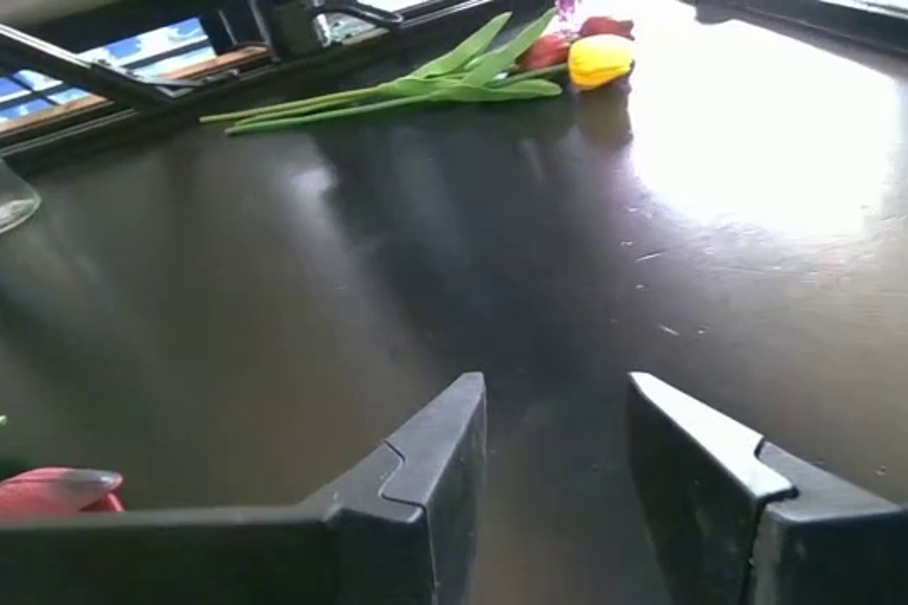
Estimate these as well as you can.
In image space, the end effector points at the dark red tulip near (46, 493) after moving down.
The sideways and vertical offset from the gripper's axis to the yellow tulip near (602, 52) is 5.2 cm right and 8.8 cm up.
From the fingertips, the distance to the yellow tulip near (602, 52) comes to 36.0 cm.
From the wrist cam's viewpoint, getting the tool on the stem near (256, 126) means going up.
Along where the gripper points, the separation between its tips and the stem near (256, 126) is 37.6 cm.
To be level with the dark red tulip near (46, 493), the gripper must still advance 4.7 cm.
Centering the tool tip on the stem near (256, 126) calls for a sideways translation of 22.7 cm left.
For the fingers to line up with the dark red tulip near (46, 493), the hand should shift 16.4 cm left.
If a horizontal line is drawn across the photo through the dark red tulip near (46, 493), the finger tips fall above it.
